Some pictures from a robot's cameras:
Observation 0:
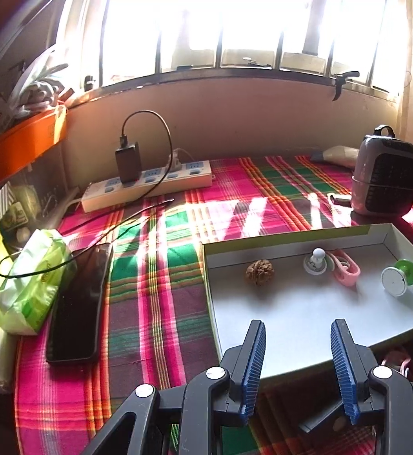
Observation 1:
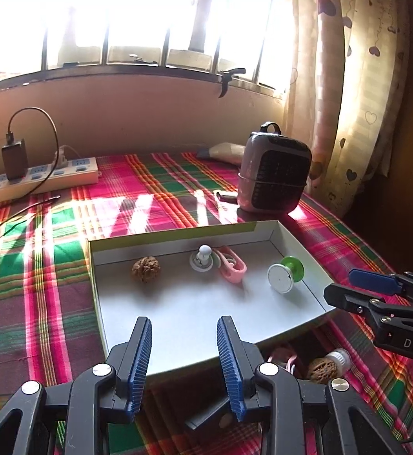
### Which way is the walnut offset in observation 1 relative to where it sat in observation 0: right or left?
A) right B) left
B

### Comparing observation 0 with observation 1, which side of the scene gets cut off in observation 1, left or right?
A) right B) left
B

